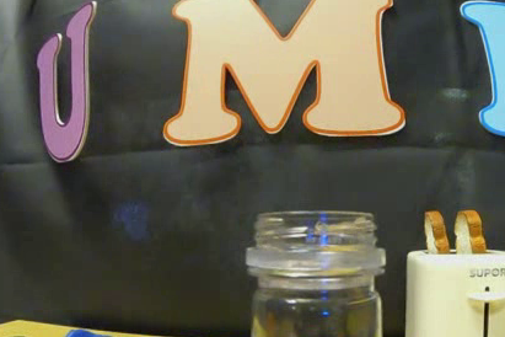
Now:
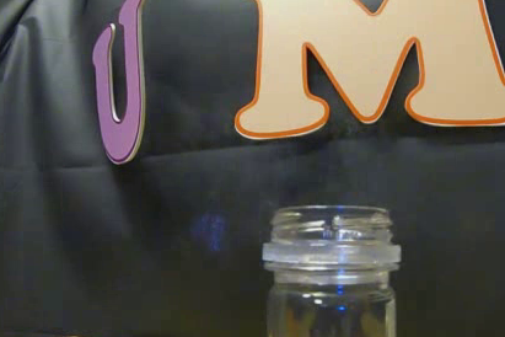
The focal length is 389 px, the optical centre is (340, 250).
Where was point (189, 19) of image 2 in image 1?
[128, 31]
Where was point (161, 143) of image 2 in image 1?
[99, 145]
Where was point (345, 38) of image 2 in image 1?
[258, 59]
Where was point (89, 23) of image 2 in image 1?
[34, 27]
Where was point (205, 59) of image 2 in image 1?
[140, 70]
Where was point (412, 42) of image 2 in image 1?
[313, 64]
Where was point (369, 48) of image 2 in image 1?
[277, 69]
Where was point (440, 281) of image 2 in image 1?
hidden
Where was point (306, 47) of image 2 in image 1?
[225, 67]
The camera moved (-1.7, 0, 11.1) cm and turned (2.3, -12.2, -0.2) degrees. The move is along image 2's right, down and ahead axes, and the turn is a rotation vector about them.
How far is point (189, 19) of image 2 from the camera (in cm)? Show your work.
Match in image 1: (128, 31)
Lens distortion: too large to triangulate
Depth ~ 47.7 cm
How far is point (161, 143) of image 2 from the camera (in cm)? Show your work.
Match in image 1: (99, 145)
Lens distortion: too large to triangulate
Depth ~ 50.3 cm
